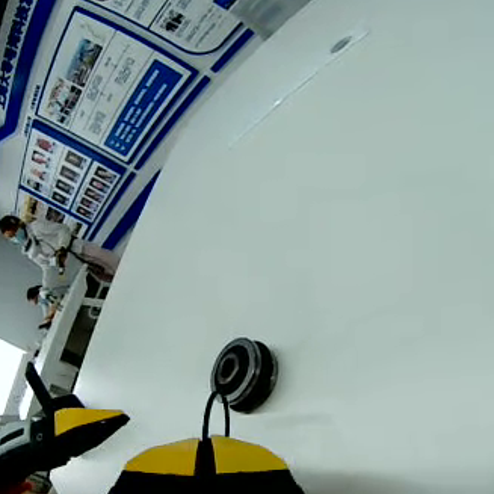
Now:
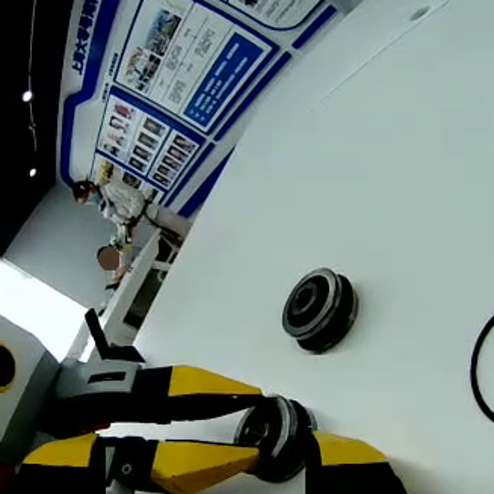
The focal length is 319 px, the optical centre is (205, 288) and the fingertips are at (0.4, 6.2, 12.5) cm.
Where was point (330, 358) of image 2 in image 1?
[259, 416]
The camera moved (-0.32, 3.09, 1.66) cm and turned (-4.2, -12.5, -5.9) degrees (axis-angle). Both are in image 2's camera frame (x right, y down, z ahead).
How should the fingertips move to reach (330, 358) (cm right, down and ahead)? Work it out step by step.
In image 1: (259, 416)
Lens distortion: too large to triangulate
Depth by eye ≈ 15.0 cm
Right of the camera ≈ 6.3 cm
Down from the camera ≈ 3.6 cm
Offset = (right, down, depth) − fingertips = (6.3, 3.6, 15.0) − (0.4, 6.2, 12.5) = (5.9, -2.6, 2.5) cm
Is that point where the fingertips would close? no
